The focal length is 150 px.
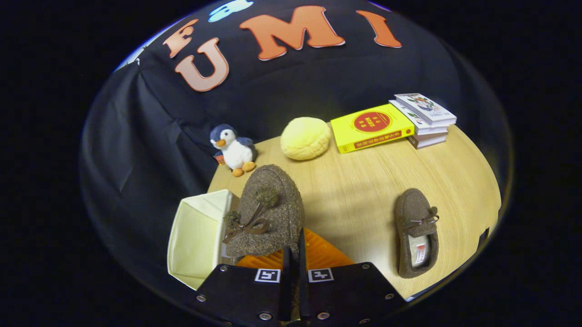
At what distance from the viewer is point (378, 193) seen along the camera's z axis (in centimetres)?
33.0

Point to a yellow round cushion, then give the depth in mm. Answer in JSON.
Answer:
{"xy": [305, 137], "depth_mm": 430}

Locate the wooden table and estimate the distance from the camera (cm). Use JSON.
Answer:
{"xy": [354, 190], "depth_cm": 36.2}

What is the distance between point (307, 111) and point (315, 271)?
2.234 feet

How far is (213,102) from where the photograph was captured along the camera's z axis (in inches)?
24.43

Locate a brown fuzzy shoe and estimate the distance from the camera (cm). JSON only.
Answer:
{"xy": [268, 214], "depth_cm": 12.9}

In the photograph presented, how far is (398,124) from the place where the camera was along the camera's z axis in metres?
0.37

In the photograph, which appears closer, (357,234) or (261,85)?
(357,234)

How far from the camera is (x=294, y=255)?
0.10 m

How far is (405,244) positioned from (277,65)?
74.2 centimetres

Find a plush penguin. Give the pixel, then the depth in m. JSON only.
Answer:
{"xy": [232, 149], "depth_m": 0.516}

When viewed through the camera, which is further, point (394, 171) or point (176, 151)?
point (176, 151)

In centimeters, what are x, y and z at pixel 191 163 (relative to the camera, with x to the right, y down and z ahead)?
(-67.1, -4.5, 79.1)

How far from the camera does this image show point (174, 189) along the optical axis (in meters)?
0.70

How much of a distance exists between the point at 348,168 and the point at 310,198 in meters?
0.15

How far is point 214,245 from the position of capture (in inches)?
13.49

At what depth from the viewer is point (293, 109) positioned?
632 millimetres

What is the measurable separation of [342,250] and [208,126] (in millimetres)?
953

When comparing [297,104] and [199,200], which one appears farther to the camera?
[297,104]

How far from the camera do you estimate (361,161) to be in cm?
41.2

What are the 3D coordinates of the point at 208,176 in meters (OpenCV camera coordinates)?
(-0.595, 0.059, 0.902)

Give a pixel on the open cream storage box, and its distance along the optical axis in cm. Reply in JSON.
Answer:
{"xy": [193, 236], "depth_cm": 29.1}

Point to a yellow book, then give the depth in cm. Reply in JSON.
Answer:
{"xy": [370, 127], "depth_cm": 42.4}
